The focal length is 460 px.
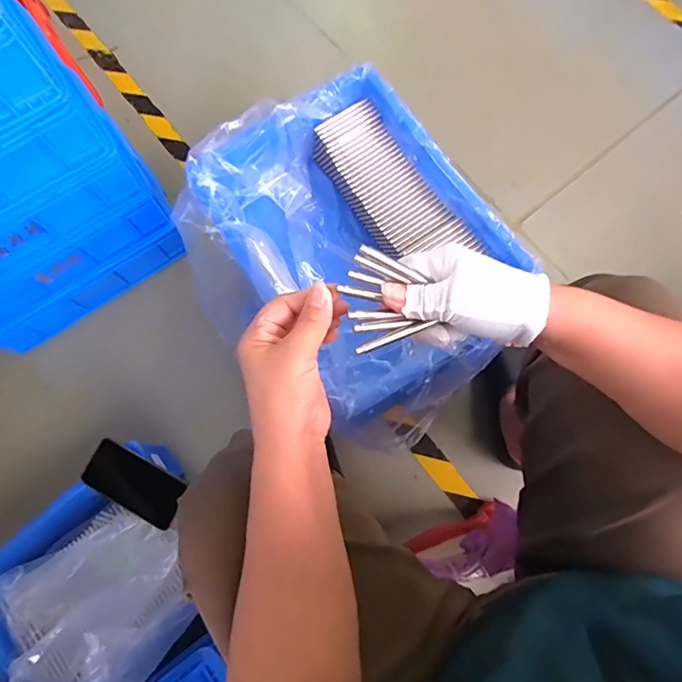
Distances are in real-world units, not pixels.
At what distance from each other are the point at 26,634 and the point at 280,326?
0.70 metres

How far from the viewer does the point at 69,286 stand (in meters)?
0.82

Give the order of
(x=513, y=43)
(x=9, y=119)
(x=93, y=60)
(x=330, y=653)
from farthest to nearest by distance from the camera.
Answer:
(x=513, y=43)
(x=93, y=60)
(x=9, y=119)
(x=330, y=653)

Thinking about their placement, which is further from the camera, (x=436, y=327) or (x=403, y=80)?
(x=403, y=80)

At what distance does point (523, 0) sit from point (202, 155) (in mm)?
1039

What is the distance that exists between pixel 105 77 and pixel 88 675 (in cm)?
110.5

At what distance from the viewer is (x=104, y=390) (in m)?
0.93

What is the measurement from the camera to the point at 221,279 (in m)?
0.63

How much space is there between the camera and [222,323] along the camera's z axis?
2.279ft

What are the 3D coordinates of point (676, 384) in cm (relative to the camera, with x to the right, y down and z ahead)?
(23.7, 3.1, 32.6)

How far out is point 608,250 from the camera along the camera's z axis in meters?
0.91

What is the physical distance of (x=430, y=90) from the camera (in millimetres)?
1436

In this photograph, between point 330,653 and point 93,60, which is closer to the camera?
point 330,653

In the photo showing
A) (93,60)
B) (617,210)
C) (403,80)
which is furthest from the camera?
(403,80)

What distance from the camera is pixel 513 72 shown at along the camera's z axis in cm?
125.3

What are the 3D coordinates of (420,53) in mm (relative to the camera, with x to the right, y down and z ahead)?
(241, -869, 1396)

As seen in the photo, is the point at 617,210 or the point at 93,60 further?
the point at 93,60

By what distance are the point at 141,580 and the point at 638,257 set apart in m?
1.05

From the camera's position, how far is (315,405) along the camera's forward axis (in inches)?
12.86

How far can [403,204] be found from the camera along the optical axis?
2.115ft

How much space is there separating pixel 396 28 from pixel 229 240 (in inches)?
47.82

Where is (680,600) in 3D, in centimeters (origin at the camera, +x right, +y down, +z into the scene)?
(20.2, 15.5, 27.5)

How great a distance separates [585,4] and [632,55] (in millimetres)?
162
